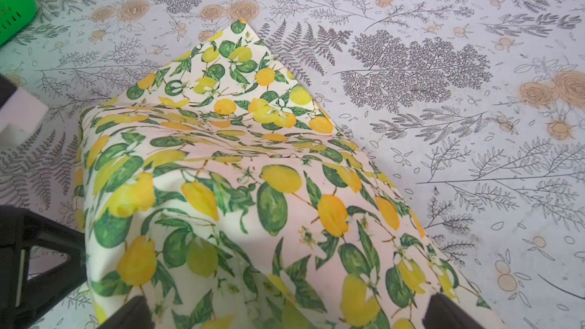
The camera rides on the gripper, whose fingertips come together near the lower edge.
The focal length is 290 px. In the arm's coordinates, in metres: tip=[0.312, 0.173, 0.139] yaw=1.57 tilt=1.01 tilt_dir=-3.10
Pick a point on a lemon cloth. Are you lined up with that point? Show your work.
Lemon cloth: at (244, 217)
Spot straight below the gripper: (302, 327)
Error right in the picture: about -0.023 m
Error up in the picture: about 0.038 m
Picture right, in the arm's axes = (cos(yaw), sin(yaw)) = (cos(1.57), sin(1.57)) = (0.001, 1.000)
Picture up, in the arm's axes = (-sin(yaw), cos(yaw)) = (-1.000, 0.001)
Move = error right * picture right + error up * picture up = -0.023 * (0.001, 1.000) + 0.038 * (-1.000, 0.001) = (-0.038, -0.023) m
Target = tip + move = (0.312, 0.173) + (-0.038, -0.023) = (0.274, 0.150) m
Length of the move = sqrt((-0.038)^2 + (-0.023)^2) = 0.044 m
Lined up (within 0.02 m)? 0.044 >= 0.02, so no
